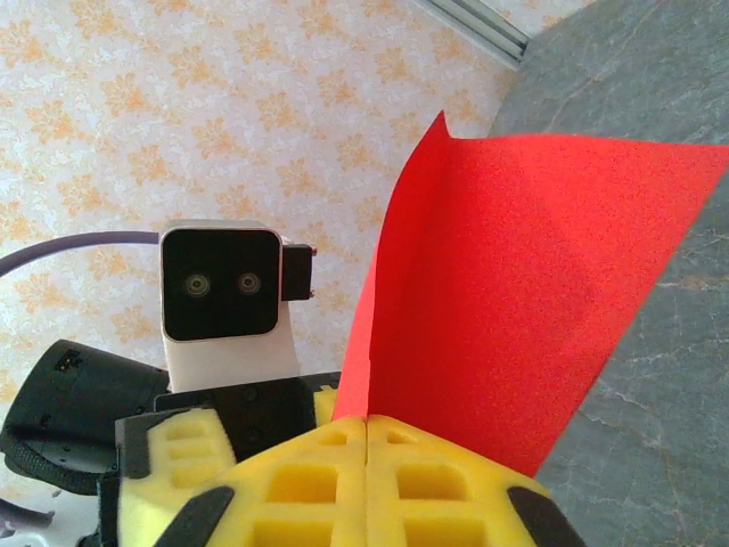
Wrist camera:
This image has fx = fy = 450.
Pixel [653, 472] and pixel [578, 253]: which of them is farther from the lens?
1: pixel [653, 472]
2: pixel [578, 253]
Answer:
1
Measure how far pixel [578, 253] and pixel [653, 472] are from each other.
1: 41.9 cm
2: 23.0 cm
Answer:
2
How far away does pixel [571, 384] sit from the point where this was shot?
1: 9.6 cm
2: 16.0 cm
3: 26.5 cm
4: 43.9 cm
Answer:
1
